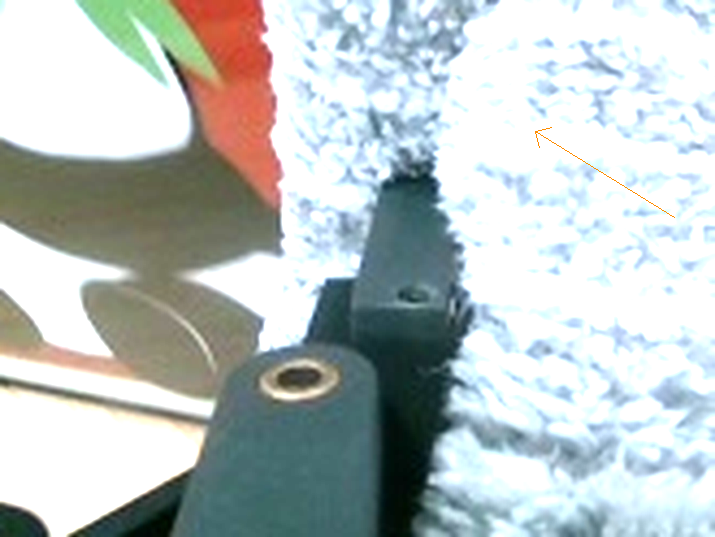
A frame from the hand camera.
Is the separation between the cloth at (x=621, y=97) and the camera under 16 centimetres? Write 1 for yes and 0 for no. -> 1
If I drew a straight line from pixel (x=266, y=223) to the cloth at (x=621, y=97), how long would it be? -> Around 7.3 centimetres
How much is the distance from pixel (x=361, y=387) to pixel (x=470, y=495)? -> Around 1.3 centimetres
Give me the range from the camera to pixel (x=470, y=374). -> Around 7.9 centimetres
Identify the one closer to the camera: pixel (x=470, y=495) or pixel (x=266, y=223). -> Pixel (x=470, y=495)
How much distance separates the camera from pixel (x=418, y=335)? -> Around 7.9 centimetres
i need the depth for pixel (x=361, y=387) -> Around 7.4 centimetres
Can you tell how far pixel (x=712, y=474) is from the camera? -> Around 7.4 centimetres
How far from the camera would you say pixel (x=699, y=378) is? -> Around 7.5 centimetres
